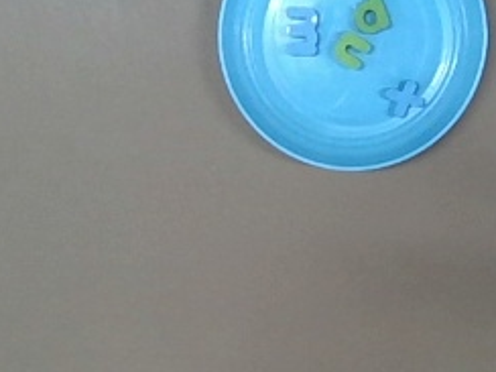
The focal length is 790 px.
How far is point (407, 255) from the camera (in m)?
0.631
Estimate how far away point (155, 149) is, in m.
0.624
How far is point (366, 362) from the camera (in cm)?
64.4
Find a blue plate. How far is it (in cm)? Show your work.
Position in the image: (354, 23)
Endpoints: (220, 35), (486, 35)
Span in the image = 486 − 220 = 266 px
Actual span ≈ 19.8 cm
Depth = focal length × actual span / span in the image = 790 × 19.8 / 266 = 58.8 cm
